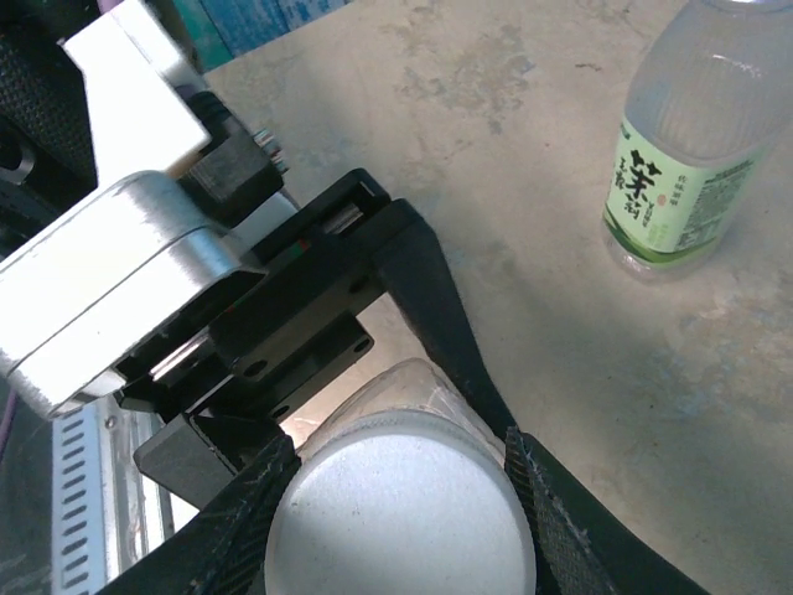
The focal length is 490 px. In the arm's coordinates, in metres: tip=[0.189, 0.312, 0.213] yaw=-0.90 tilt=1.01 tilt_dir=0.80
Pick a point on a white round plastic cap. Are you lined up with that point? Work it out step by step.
White round plastic cap: at (400, 508)
Going straight down, the gripper lands at: (404, 460)
Gap right in the picture ≈ 0.004 m
Gap up in the picture ≈ -0.011 m
Picture right, in the arm's axes = (cos(yaw), sin(yaw)) = (cos(-0.90), sin(-0.90)) = (0.622, -0.783)
Picture up, in the arm's axes = (-sin(yaw), cos(yaw)) = (0.783, 0.622)
Move = gap right × picture right + gap up × picture up = 0.004 × (0.622, -0.783) + (-0.011) × (0.783, 0.622) = (-0.006, -0.010) m
Goal = tip + move = (0.189, 0.312) + (-0.006, -0.010) = (0.183, 0.302) m
Distance to move = √((-0.006)² + (-0.010)²) = 0.012 m
Lined up (within 0.02 m)? 0.012 < 0.02, so yes
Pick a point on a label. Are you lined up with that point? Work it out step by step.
Label: at (667, 207)
Going straight down, the gripper lands at: (404, 460)
Gap right in the picture ≈ 0.111 m
Gap up in the picture ≈ 0.142 m
Picture right, in the arm's axes = (cos(yaw), sin(yaw)) = (cos(-0.90), sin(-0.90)) = (0.622, -0.783)
Picture up, in the arm's axes = (-sin(yaw), cos(yaw)) = (0.783, 0.622)
Move = gap right × picture right + gap up × picture up = 0.111 × (0.622, -0.783) + 0.142 × (0.783, 0.622) = (0.180, 0.001) m
Goal = tip + move = (0.189, 0.312) + (0.180, 0.001) = (0.369, 0.313) m
Distance to move = √(0.180² + 0.001²) = 0.180 m
Lined up (within 0.02 m)? 0.180 ≥ 0.02, so no
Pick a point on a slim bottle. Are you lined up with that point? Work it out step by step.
Slim bottle: at (709, 105)
Going straight down, the gripper lands at: (404, 460)
Gap right in the picture ≈ 0.116 m
Gap up in the picture ≈ 0.146 m
Picture right, in the arm's axes = (cos(yaw), sin(yaw)) = (cos(-0.90), sin(-0.90)) = (0.622, -0.783)
Picture up, in the arm's axes = (-sin(yaw), cos(yaw)) = (0.783, 0.622)
Move = gap right × picture right + gap up × picture up = 0.116 × (0.622, -0.783) + 0.146 × (0.783, 0.622) = (0.186, 0.000) m
Goal = tip + move = (0.189, 0.312) + (0.186, 0.000) = (0.375, 0.312) m
Distance to move = √(0.186² + 0.000²) = 0.186 m
Lined up (within 0.02 m)? 0.186 ≥ 0.02, so no
